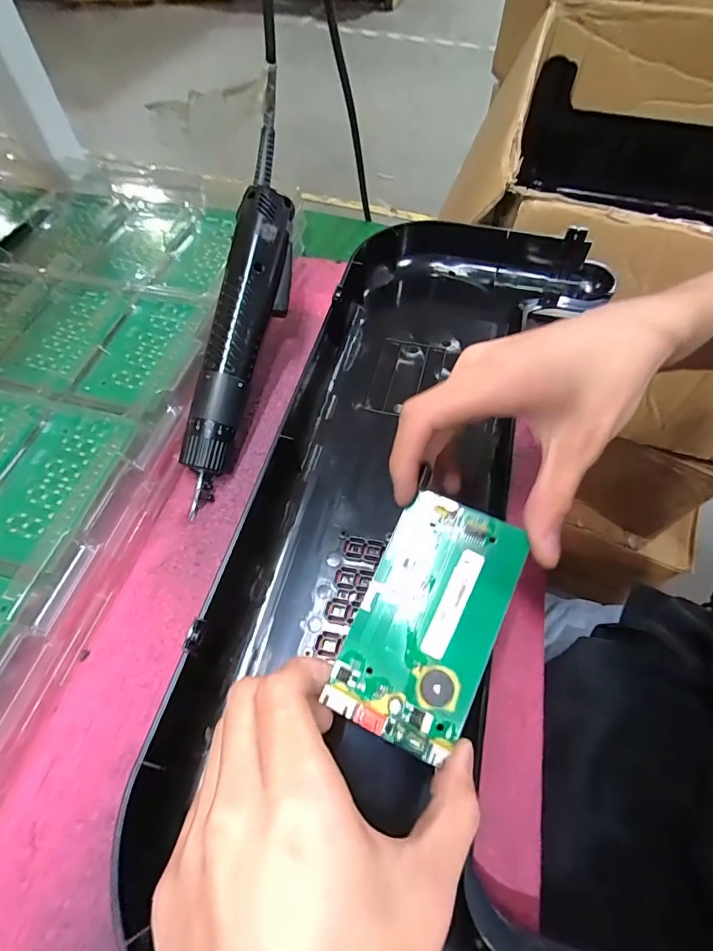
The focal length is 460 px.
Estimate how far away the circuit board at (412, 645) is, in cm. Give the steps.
Edge pixels: (478, 511), (381, 738)
Real span across the line of sight ≈ 11.1 cm
Apparent span = √((478 − 381)² + (738 − 511)²) = 247 px
Depth = focal length × real span ÷ apparent span = 460 × 11.1 ÷ 247 = 20.7 cm
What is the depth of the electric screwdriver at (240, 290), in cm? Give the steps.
Edge pixels: (273, 65), (193, 516)
Real span across the line of sight ≈ 30.3 cm
Apparent span = √((273 − 193)² + (516 − 65)²) = 458 px
Depth = focal length × real span ÷ apparent span = 460 × 30.3 ÷ 458 = 30.4 cm
